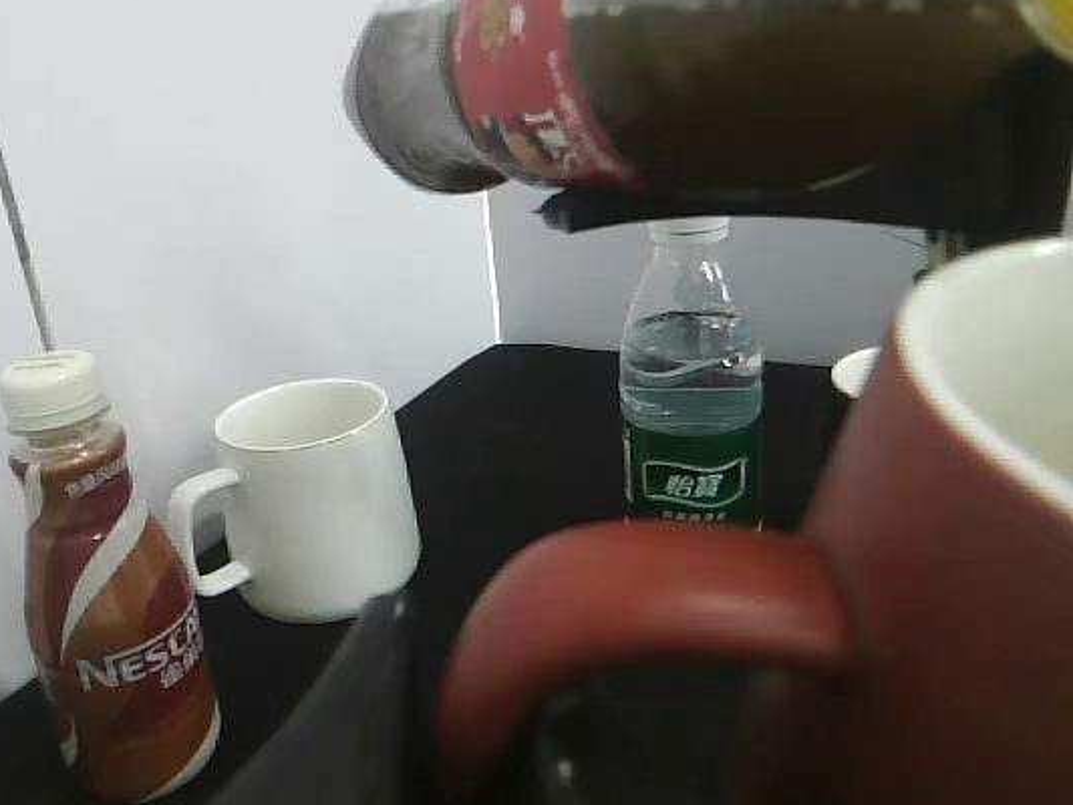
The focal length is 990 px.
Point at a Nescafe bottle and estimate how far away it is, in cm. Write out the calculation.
Pixel: (109, 596)
Edges: (53, 353), (152, 797)
Size in the image = √((152 - 53)² + (797 - 353)²) = 455 px
Physical size ≈ 16.1 cm
Distance from the camera = focal length · physical size / size in the image = 990 · 16.1 / 455 = 35.0 cm
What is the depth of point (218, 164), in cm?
50.9
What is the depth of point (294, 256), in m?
0.566
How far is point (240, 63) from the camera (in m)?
0.518
